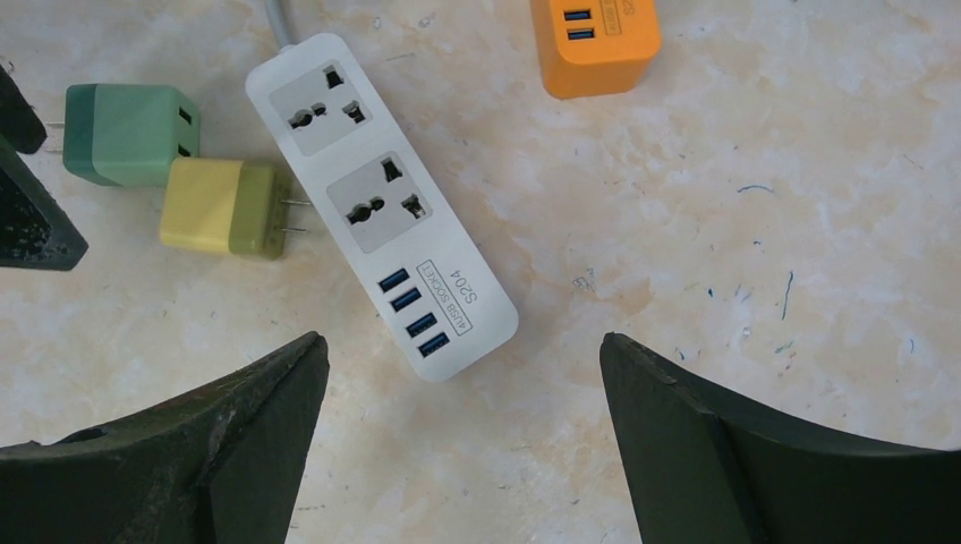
[INFO] the white power strip grasp width (centimetres): 4.7
[INFO] the white power strip size along longest axis (centimetres): 15.8
[INFO] point-to-point distance the yellow square charger plug near (224, 201)–the white power strip near (435, 291) (centimetres): 9.8
